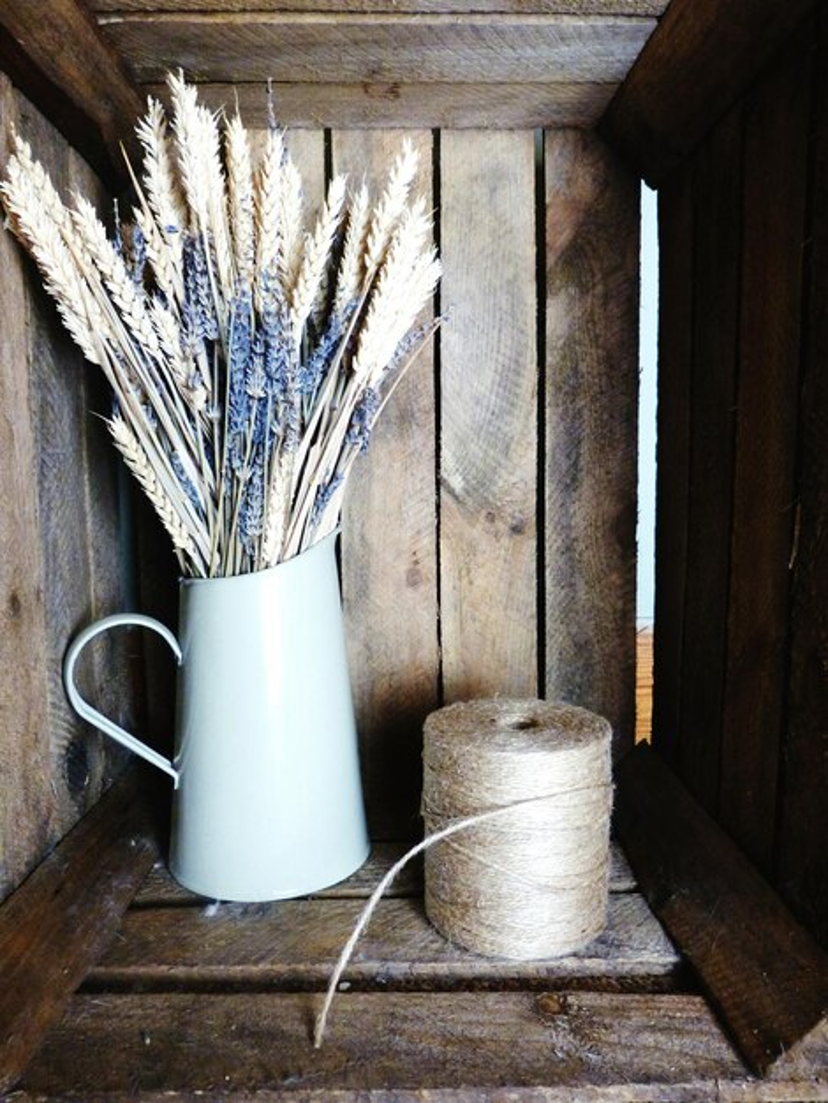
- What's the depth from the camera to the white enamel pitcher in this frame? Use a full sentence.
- Along the camera's viewing axis, the white enamel pitcher is 79.8cm out.
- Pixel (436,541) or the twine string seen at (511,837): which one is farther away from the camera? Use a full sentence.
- Of pixel (436,541) and the twine string seen at (511,837), the more remote from the camera is pixel (436,541).
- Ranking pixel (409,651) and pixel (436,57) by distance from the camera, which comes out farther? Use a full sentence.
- Of pixel (409,651) and pixel (436,57), the one with the larger depth is pixel (409,651).
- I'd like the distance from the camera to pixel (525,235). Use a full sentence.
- Pixel (525,235) lies at roughly 92.1cm from the camera.
